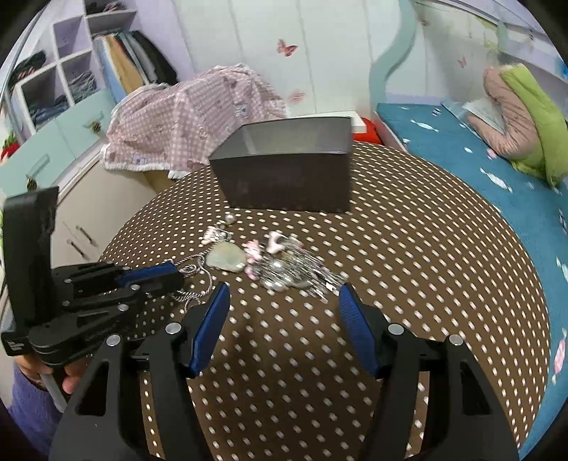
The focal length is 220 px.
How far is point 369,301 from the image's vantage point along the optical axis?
0.485 feet

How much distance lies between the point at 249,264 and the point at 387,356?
0.473 ft

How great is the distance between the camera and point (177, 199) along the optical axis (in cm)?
30.5

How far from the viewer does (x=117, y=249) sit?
0.841 ft

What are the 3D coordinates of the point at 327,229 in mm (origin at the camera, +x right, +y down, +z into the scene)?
(41, -2, 204)

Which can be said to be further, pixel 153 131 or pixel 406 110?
pixel 406 110

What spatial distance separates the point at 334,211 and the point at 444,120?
131.2cm

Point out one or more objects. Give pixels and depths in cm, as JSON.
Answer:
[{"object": "stone", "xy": [227, 261], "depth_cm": 19.3}, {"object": "blue bed cover", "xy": [462, 156], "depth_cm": 67.9}]

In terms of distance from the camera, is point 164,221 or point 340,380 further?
point 164,221

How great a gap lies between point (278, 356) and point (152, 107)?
92.3cm

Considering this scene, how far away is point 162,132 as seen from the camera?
28.60 inches

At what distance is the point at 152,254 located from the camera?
0.763 ft

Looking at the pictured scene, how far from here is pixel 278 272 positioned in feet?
0.575

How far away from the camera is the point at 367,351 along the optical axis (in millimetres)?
70

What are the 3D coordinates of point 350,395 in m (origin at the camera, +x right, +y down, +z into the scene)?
(0.042, 0.104, 0.106)

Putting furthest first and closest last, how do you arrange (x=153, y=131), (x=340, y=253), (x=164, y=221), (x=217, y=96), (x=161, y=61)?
(x=161, y=61) → (x=217, y=96) → (x=153, y=131) → (x=164, y=221) → (x=340, y=253)

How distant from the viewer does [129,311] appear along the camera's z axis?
0.364 feet

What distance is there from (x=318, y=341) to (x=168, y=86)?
1479 millimetres
